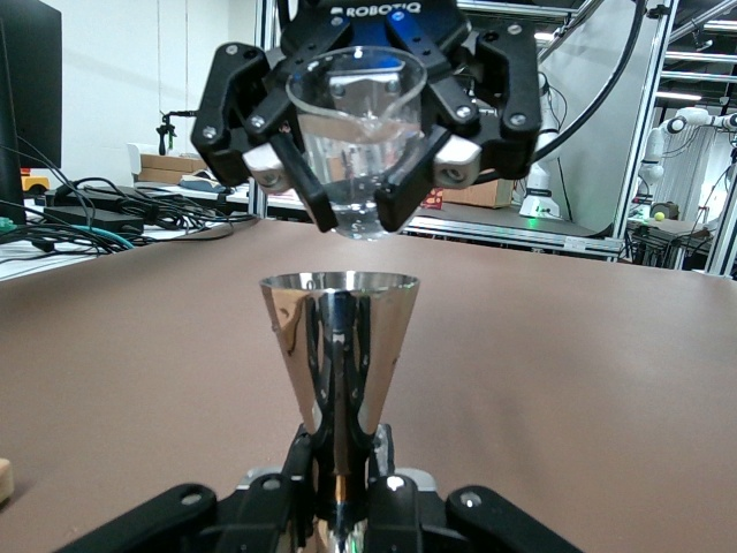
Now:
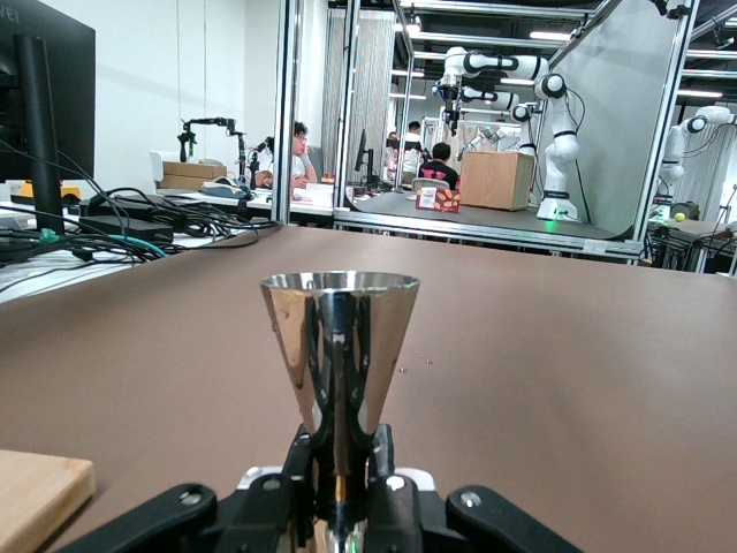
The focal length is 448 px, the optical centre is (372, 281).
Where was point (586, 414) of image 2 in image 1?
[561, 410]
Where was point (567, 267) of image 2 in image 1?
[548, 264]
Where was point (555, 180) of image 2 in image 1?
[538, 178]
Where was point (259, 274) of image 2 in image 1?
[234, 268]
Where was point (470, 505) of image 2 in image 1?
on the gripper
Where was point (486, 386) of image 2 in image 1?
[458, 382]
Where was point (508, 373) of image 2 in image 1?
[482, 369]
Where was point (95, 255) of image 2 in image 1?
[56, 245]
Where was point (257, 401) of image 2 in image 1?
[213, 398]
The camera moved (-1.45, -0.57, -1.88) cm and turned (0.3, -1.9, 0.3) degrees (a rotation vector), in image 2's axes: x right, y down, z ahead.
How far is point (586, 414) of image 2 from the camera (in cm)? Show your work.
Same point in image 1: (561, 410)
Lens distortion: small
With the camera's turn undone = (561, 410) rotated by (-0.3, 1.9, -0.3) degrees = (580, 413)
Parallax in x = 580 − 586 = -6 px, too small to triangulate
Estimated depth ≈ 36.1 cm
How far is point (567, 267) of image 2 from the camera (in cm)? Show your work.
Same point in image 1: (548, 264)
Lens distortion: small
With the camera's turn undone = (548, 264) rotated by (-0.3, 1.9, -0.3) degrees = (565, 265)
Parallax in x = 565 − 567 = -2 px, too small to triangulate
Estimated depth ≈ 101.4 cm
